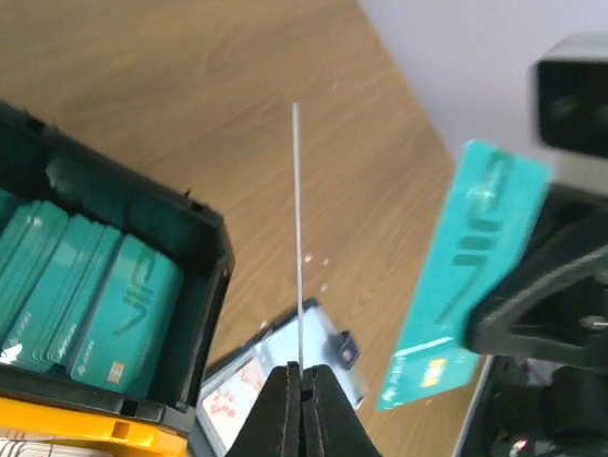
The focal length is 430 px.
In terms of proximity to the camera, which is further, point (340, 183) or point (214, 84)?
point (340, 183)

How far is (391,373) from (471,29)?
23.10 inches

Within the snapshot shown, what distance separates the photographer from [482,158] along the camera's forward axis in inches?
4.82

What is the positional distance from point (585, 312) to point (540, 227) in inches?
1.57

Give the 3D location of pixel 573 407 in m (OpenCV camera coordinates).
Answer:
(0.273, 0.181, 0.426)

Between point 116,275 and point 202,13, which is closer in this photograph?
point 116,275

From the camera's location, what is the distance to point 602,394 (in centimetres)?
41.7

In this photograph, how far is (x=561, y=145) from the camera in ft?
0.60

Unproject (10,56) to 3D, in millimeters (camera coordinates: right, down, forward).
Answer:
(-194, -114, 280)

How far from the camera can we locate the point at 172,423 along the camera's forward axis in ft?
0.71

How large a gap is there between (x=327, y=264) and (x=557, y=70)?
0.899 ft

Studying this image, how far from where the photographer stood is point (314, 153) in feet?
1.47

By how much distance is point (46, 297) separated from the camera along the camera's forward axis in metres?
0.23

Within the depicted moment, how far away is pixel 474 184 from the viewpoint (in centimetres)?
12.5

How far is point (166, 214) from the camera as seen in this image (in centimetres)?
25.0

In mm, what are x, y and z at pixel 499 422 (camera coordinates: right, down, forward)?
(230, 228, 495)

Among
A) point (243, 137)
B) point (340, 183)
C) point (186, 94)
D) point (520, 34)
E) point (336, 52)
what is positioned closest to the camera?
point (186, 94)

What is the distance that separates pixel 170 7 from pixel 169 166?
0.15 meters

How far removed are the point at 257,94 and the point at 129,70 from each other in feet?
0.41

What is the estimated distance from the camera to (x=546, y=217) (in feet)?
0.58

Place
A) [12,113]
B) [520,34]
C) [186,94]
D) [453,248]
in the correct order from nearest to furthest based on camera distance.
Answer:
[453,248] < [12,113] < [186,94] < [520,34]

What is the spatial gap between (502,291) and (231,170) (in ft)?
0.88

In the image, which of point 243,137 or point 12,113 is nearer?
point 12,113
